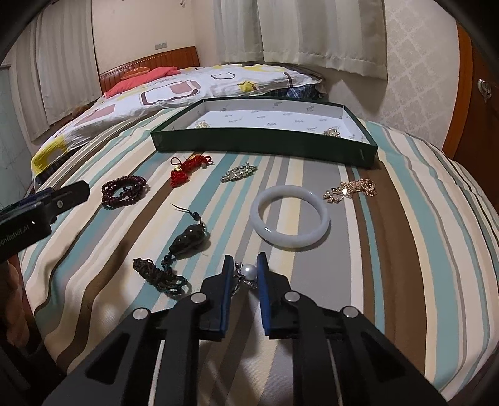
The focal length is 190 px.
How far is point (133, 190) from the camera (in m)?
0.197
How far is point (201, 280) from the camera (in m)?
0.128
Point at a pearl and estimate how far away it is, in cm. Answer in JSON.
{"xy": [250, 272], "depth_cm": 11.7}
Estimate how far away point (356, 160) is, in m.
0.211
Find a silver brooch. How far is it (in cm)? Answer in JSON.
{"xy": [246, 169], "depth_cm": 21.1}
